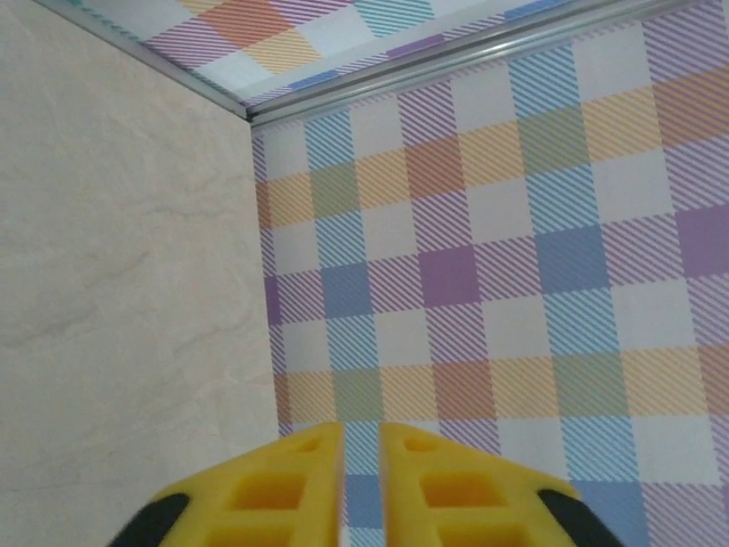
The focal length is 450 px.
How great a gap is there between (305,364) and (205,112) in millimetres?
439

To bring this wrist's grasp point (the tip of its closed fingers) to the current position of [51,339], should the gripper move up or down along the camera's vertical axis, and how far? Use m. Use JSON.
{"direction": "down", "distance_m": 0.025}

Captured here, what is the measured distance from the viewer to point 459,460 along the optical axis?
71 mm

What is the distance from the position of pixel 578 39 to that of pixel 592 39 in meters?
0.019

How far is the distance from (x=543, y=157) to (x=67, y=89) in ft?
1.985

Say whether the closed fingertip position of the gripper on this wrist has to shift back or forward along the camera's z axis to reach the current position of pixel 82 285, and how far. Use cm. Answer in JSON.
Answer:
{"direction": "forward", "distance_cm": 35.6}

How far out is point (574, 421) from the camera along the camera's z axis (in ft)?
2.052

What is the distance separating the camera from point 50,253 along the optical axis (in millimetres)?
423

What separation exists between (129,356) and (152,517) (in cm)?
48.9

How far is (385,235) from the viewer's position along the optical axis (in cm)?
73.9

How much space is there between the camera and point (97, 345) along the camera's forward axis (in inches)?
17.89

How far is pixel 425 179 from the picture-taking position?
71.6 centimetres

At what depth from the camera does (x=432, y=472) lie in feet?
0.229

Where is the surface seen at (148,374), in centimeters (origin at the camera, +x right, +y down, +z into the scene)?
(-23.9, 11.4, 50.8)

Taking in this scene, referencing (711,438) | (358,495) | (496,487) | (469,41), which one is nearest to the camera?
(496,487)

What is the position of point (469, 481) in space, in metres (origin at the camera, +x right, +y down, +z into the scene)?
(0.017, 0.032, 0.069)

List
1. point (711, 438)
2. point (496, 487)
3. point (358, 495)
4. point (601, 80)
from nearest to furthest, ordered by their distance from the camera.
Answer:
point (496, 487)
point (711, 438)
point (601, 80)
point (358, 495)

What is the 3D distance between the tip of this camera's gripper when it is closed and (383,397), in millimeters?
662

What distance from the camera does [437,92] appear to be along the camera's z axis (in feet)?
2.334

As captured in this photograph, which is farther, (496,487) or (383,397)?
(383,397)

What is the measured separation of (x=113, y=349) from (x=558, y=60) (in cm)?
69.8

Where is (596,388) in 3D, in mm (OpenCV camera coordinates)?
(331, 157, 616)

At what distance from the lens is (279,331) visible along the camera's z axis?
0.809 m

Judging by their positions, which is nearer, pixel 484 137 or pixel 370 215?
pixel 484 137

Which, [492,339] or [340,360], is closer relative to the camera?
[492,339]

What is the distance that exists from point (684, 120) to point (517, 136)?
20.9 centimetres

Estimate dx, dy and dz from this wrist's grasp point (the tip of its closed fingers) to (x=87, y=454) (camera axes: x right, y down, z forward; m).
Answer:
(-0.263, 0.138, 0.336)
